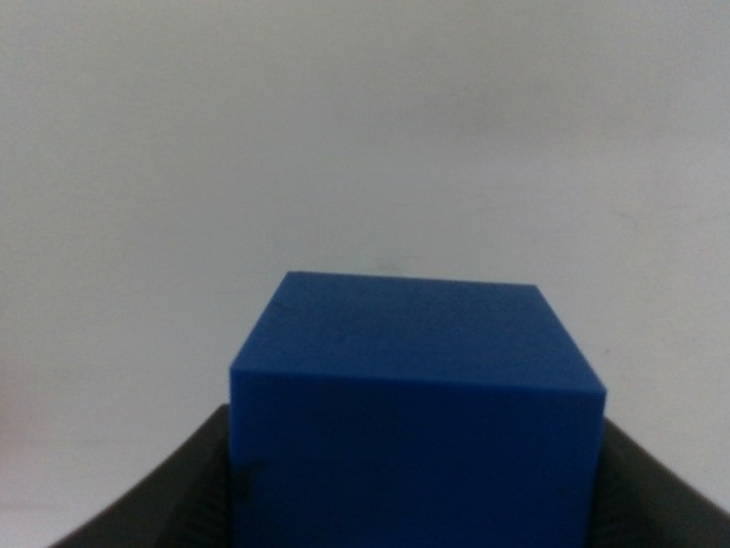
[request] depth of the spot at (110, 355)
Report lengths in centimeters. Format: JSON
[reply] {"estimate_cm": 23.7}
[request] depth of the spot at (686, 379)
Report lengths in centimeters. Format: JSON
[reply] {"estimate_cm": 23.6}
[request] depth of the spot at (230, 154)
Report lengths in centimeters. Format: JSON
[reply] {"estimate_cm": 22.1}
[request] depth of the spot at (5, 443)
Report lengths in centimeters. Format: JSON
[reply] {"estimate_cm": 24.4}
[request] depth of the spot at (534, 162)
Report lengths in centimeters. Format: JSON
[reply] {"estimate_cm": 22.1}
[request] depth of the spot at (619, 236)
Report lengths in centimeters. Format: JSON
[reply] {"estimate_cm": 22.6}
